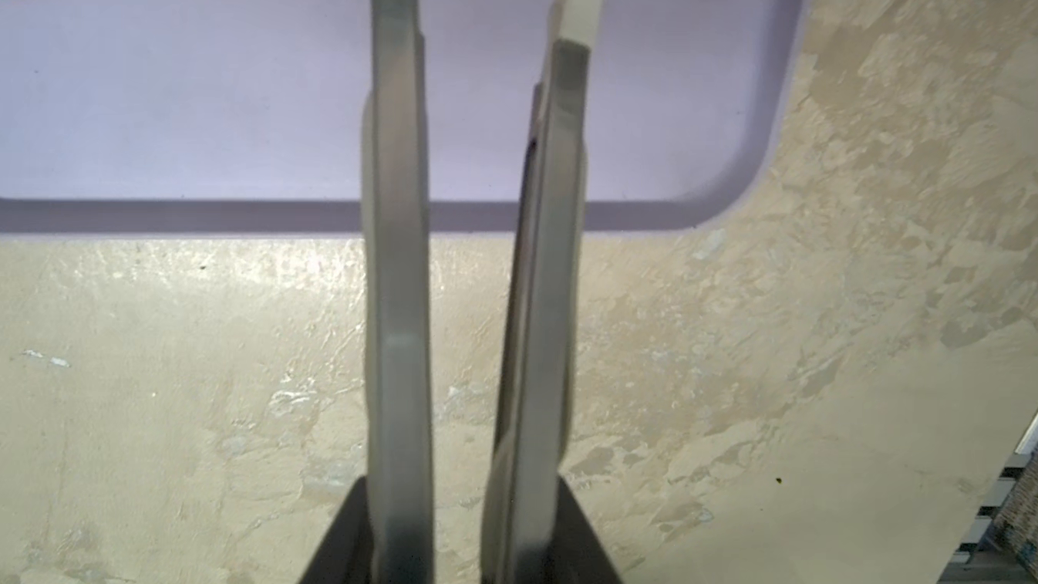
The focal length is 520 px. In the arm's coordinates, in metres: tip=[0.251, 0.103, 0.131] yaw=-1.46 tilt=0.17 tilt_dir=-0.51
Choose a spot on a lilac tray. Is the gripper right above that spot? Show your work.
Lilac tray: at (146, 96)
Going straight down, the gripper lands at: (434, 249)
Gap right in the picture: about -0.098 m
Gap up in the picture: about 0.057 m
Picture right, in the arm's axes = (cos(yaw), sin(yaw)) = (cos(-1.46), sin(-1.46)) = (0.111, -0.994)
Picture up, in the arm's axes = (-sin(yaw), cos(yaw)) = (0.994, 0.111)
Move = gap right * picture right + gap up * picture up = -0.098 * (0.111, -0.994) + 0.057 * (0.994, 0.111) = (0.046, 0.104) m
Goal = tip + move = (0.251, 0.103) + (0.046, 0.104) = (0.297, 0.207) m
Length of the move = sqrt(0.046^2 + 0.104^2) = 0.114 m
Lined up (within 0.02 m)? 0.114 >= 0.02, so no
